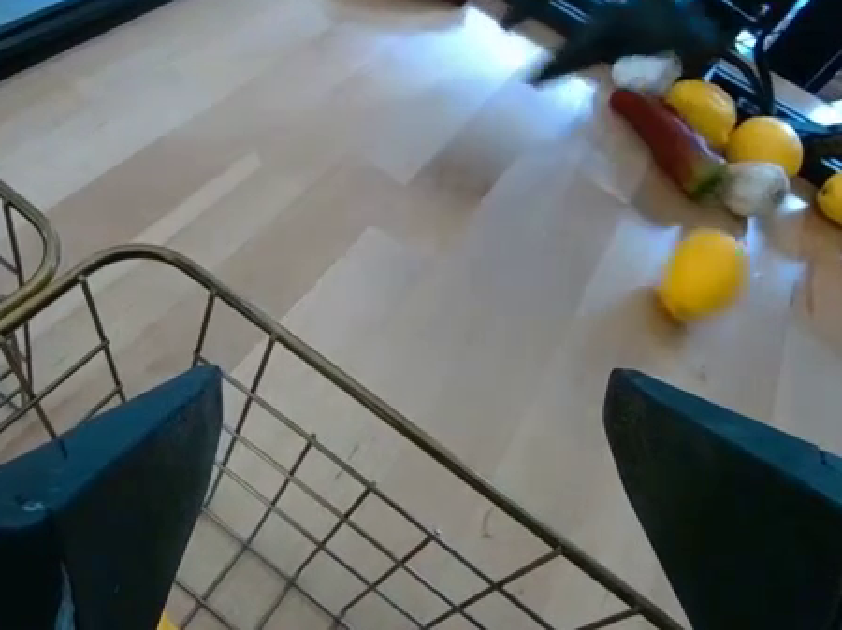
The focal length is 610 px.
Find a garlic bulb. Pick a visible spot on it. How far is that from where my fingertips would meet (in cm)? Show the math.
Where the fingertips would meet: at (407, 405), depth ≈ 11.0 cm
Garlic bulb: at (754, 187), depth ≈ 47.5 cm
Forward = object depth - fingertip depth = 47.5 - 11.0 = 36.5 cm
Right of the fingertips ≈ 30.9 cm
Down from the fingertips ≈ -10.7 cm
Distance = sqrt(forward^2 + right^2 + down^2) = sqrt(36.5^2 + 30.9^2 + (-10.7)^2) = 49.0 cm
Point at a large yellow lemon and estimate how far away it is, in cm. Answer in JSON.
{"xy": [764, 141], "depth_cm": 50.4}
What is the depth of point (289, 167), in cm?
40.4
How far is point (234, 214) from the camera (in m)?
0.371
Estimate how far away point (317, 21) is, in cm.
50.7
